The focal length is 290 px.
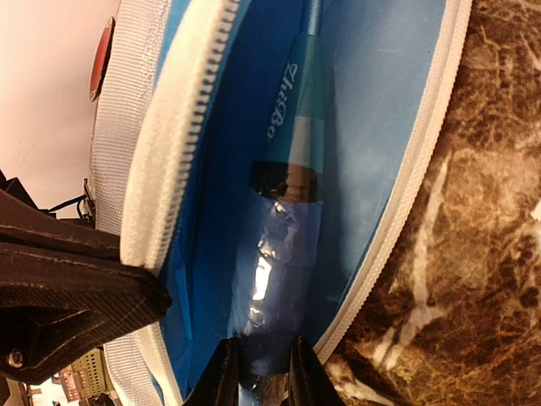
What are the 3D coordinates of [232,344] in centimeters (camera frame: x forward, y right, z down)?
(8.6, -1.0, 4.5)

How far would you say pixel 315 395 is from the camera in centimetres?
6.0

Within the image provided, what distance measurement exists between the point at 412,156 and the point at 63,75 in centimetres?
64.6

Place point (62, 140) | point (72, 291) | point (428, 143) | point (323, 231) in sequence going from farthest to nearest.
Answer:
point (62, 140)
point (323, 231)
point (428, 143)
point (72, 291)

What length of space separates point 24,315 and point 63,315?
20 millimetres

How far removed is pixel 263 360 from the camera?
0.272ft

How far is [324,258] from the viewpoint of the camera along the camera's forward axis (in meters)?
0.095

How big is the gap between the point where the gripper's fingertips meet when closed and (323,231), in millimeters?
47

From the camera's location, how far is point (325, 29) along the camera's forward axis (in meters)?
0.082

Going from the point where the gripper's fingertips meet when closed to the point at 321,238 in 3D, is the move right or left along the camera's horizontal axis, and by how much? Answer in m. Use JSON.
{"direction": "right", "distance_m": 0.019}

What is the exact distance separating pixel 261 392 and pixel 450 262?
74 mm

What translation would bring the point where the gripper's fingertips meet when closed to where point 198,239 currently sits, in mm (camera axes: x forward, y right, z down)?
(11, -24, -39)

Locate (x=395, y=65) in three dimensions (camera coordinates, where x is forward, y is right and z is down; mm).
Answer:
(73, 39, -41)

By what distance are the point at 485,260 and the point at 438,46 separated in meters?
0.061

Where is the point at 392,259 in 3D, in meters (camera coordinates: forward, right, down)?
(0.083, 0.041, 0.017)

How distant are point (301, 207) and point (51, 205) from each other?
67.1cm

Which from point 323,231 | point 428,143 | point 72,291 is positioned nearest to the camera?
point 72,291

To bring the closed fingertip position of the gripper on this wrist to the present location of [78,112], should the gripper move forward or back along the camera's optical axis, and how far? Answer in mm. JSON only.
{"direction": "forward", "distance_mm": 416}

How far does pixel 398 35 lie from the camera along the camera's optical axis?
0.070 meters

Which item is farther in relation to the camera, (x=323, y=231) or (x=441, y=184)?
(x=323, y=231)

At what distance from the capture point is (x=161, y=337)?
0.076 m

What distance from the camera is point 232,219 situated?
0.335ft

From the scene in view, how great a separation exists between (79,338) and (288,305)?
0.203 feet

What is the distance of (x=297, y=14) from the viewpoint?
3.01 inches

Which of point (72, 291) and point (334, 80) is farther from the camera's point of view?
point (334, 80)

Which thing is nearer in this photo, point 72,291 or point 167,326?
point 72,291

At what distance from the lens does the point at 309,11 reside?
0.075 metres
